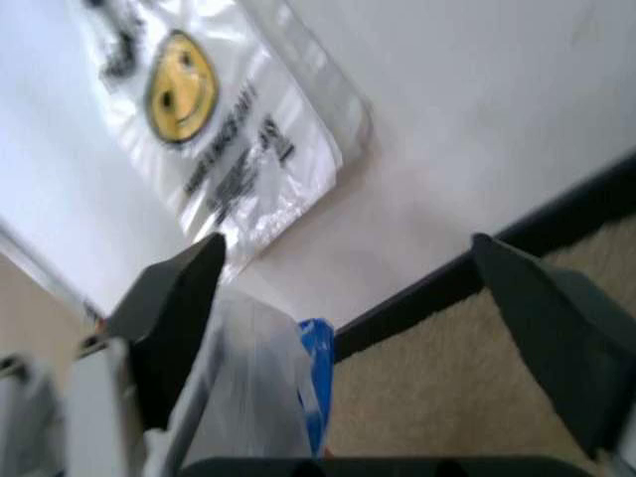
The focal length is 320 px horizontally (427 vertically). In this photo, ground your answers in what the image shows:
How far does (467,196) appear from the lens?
0.361 m

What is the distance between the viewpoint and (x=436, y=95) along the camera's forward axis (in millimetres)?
319

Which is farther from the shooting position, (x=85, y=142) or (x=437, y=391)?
(x=85, y=142)

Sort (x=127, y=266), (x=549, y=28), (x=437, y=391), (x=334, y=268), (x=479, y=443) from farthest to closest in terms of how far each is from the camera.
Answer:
1. (x=127, y=266)
2. (x=334, y=268)
3. (x=437, y=391)
4. (x=479, y=443)
5. (x=549, y=28)

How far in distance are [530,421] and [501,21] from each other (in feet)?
0.885

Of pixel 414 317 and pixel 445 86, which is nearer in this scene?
pixel 445 86

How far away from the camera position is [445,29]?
28.8 centimetres

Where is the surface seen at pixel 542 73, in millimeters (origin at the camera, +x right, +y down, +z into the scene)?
(198, -110, 279)

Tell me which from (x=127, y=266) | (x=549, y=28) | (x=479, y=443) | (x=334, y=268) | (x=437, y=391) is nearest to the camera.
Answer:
(x=549, y=28)

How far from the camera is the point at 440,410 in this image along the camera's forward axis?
1.261 feet

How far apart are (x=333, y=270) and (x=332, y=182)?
0.585 feet

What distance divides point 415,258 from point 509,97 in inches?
7.32

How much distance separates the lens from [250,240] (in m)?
0.475

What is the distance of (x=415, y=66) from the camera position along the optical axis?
0.312 meters

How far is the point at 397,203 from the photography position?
0.400 m

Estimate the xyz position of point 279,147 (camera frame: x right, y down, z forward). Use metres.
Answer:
(-0.042, -0.082, 0.376)

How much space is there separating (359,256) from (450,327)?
143 millimetres

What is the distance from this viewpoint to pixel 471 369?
1.240 feet

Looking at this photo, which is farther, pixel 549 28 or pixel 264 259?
pixel 264 259

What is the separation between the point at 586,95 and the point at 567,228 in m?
0.108

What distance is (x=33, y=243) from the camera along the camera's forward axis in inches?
33.36

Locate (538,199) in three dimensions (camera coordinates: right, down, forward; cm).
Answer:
(23.4, -3.3, 33.6)

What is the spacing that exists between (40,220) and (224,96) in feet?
2.212
